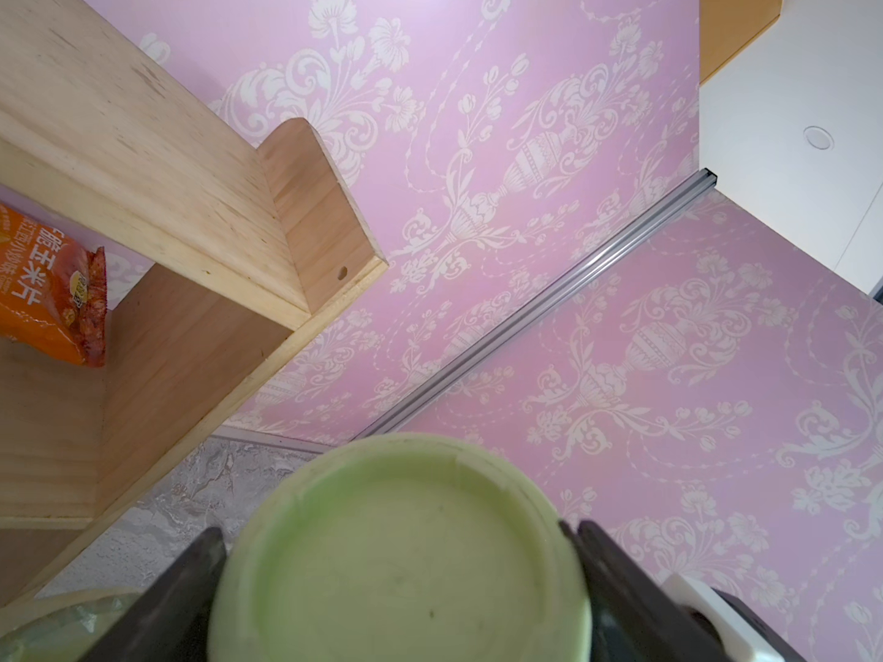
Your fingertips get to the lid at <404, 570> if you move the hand 0 mm right, 4 mm down and 3 mm back.
